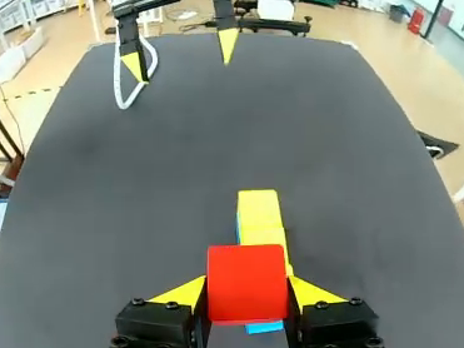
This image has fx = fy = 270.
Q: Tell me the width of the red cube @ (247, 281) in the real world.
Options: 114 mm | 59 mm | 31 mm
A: 31 mm
